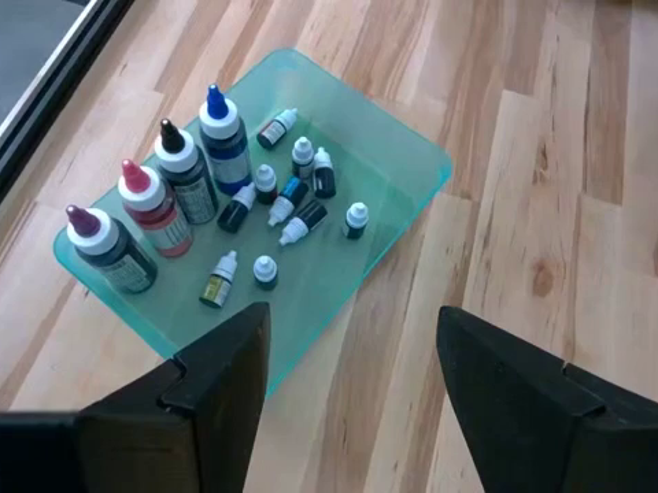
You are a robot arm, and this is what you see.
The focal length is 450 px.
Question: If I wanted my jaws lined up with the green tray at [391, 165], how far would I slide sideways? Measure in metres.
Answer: 0.053 right

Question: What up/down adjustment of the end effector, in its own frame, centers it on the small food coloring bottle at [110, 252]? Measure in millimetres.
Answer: 46 down

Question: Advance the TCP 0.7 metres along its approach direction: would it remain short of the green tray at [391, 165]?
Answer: Nope

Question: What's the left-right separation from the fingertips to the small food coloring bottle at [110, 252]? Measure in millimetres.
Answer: 152 left

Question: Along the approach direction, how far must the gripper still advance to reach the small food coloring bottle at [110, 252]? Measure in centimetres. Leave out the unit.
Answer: 18.0

